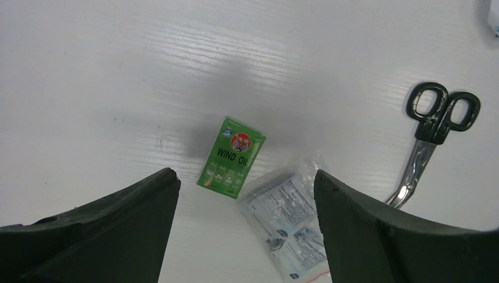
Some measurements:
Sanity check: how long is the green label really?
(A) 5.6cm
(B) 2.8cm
A
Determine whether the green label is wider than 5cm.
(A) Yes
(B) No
B
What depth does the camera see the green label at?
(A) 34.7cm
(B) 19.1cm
B
